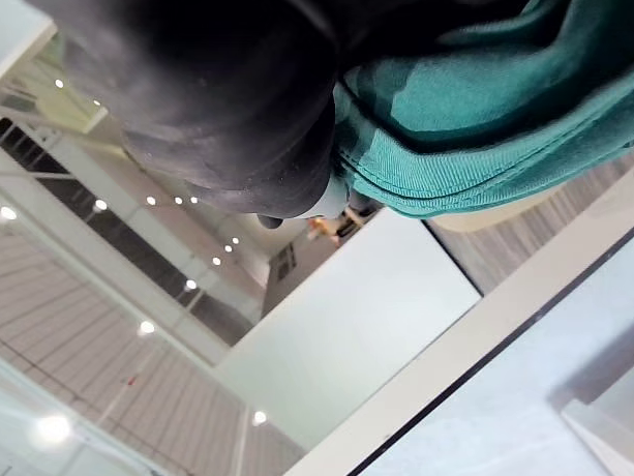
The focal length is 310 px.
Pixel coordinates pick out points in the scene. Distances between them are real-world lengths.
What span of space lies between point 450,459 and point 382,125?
556mm

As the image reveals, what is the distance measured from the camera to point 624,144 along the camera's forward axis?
8.1 centimetres

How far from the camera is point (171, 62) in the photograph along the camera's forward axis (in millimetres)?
43

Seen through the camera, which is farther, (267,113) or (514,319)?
(514,319)

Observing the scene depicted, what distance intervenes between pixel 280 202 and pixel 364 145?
27 mm

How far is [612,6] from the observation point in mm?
74

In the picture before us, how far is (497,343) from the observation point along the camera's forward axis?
0.420 m

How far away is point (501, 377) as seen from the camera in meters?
0.446

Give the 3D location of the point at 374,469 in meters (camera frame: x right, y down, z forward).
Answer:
(0.086, 0.341, 0.450)

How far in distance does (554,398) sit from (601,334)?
0.370 feet

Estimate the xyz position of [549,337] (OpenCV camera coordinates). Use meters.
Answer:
(0.333, 0.143, 0.446)

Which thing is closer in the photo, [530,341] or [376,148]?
[376,148]

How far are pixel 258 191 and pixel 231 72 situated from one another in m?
0.031

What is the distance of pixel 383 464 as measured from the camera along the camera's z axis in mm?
450

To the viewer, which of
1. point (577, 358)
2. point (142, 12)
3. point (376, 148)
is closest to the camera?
point (142, 12)

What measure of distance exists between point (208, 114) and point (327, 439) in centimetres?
52.1

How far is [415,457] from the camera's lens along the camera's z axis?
0.456 meters

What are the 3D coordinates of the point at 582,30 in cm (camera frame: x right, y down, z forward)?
(6.3, -5.0, 7.5)

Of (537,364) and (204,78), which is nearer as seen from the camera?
(204,78)

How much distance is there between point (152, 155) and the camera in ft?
0.218

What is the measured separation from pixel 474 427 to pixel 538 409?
98 millimetres

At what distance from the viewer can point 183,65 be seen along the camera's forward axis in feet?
0.144

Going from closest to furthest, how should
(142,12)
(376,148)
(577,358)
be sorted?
(142,12) < (376,148) < (577,358)
